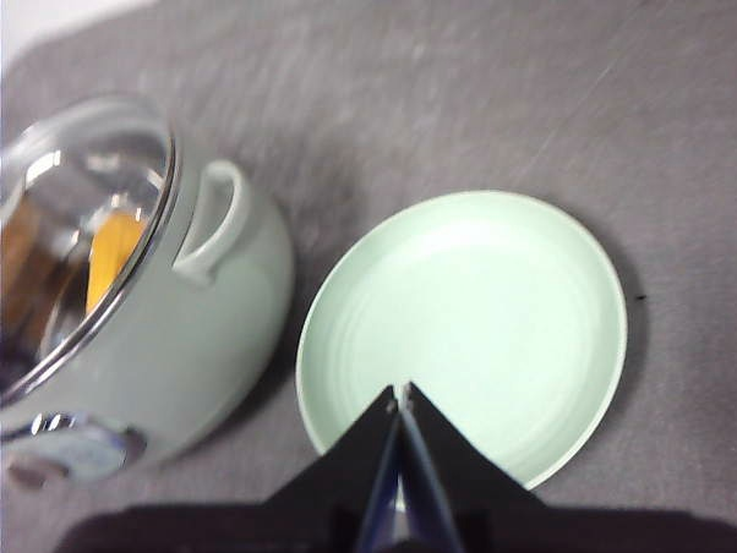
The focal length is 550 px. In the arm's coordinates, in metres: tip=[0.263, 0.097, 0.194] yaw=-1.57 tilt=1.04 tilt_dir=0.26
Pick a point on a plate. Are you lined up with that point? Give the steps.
Plate: at (480, 296)
Going straight down, the gripper lands at: (542, 545)
Gap right in the picture ≈ -0.015 m
Gap up in the picture ≈ 0.143 m
Picture right, in the arm's axes = (cos(yaw), sin(yaw)) = (cos(-1.57), sin(-1.57)) = (0.001, -1.000)
Picture up, in the arm's axes = (-sin(yaw), cos(yaw)) = (1.000, 0.001)
Move = gap right × picture right + gap up × picture up = -0.015 × (0.001, -1.000) + 0.143 × (1.000, 0.001) = (0.143, 0.015) m
New position = tip + move = (0.263, 0.097) + (0.143, 0.015) = (0.406, 0.112) m
Length of the move = √(0.143² + 0.015²) = 0.144 m
Lined up (within 0.02 m)? 0.144 ≥ 0.02, so no
